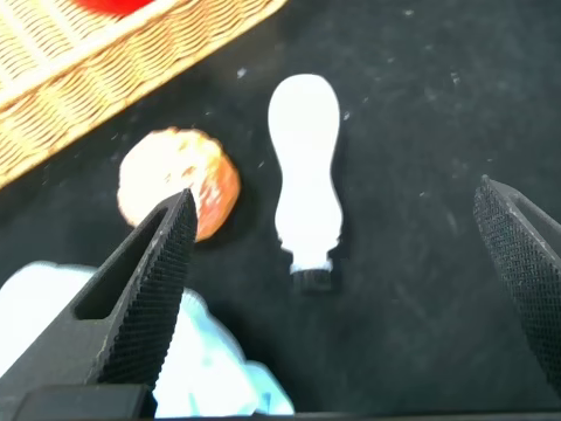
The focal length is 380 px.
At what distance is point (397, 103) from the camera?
0.299m

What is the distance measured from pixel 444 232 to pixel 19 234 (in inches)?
11.84

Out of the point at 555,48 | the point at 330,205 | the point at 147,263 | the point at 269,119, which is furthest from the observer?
the point at 555,48

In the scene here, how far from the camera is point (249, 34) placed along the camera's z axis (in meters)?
0.316

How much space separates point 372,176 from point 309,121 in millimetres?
65

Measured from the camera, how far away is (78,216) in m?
0.275

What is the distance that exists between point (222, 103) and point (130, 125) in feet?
0.235

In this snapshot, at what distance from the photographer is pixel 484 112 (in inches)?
11.68

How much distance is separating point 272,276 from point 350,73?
176mm

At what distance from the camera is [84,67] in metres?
0.245

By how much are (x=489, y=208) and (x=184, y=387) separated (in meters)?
0.153

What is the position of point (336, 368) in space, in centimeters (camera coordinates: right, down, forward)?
(3.6, 10.2, 24.1)

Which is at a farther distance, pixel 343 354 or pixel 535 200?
pixel 535 200

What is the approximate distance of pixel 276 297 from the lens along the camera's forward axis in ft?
0.840

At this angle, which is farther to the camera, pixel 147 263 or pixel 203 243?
pixel 203 243

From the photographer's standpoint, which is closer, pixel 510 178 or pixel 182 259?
pixel 182 259

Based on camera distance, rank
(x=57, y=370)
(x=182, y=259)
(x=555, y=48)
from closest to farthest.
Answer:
(x=57, y=370) → (x=182, y=259) → (x=555, y=48)

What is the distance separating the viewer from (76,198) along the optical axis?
27.9 cm

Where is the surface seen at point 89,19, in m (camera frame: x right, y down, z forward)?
(-0.157, -0.158, 0.319)

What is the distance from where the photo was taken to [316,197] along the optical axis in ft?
0.794

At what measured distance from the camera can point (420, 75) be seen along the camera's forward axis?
0.306 metres

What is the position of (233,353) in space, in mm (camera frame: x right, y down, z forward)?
(-24, 74, 197)

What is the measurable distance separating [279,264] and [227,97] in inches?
5.44
